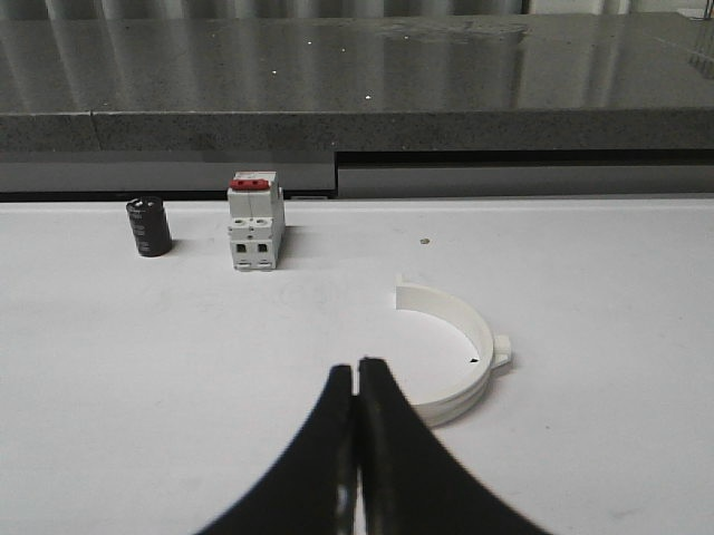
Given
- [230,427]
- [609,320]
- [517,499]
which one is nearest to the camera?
[517,499]

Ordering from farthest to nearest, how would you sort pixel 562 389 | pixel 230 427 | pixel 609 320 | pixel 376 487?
pixel 609 320
pixel 562 389
pixel 230 427
pixel 376 487

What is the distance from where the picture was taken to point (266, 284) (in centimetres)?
44.8

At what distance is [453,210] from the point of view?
1.817ft

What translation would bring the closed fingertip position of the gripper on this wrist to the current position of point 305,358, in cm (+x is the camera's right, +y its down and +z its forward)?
(-3.6, 3.8, 25.6)

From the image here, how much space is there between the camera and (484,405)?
1.096ft

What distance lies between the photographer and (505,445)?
1.012 ft

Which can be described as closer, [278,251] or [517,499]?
[517,499]

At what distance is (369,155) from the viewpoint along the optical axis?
0.577 meters

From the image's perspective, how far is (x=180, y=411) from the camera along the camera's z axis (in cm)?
33.4

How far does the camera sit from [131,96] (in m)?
0.565

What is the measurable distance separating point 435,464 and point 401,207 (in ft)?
1.618

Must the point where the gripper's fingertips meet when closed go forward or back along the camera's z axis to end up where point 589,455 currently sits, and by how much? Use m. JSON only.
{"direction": "forward", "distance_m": 0.185}

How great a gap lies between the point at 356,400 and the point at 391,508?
0.100 ft

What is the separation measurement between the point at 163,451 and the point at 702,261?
44.1cm

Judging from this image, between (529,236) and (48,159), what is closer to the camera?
(529,236)

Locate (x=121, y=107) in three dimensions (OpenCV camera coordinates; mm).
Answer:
(-223, -141, 531)

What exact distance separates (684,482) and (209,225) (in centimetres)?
42.5

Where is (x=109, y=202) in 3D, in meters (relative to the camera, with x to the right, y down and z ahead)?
(-0.256, -0.055, 0.582)

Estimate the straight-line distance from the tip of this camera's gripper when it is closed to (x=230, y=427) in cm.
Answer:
22.9

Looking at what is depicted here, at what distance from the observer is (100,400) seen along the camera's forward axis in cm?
34.3

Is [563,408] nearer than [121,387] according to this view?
Yes

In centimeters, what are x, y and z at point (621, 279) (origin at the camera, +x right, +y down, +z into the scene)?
(21.6, 2.0, 44.5)

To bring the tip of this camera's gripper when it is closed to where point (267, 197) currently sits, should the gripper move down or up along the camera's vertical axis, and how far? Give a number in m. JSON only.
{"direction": "up", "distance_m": 0.078}

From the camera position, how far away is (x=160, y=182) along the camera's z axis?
56.6cm

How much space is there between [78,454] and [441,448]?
29.4 cm
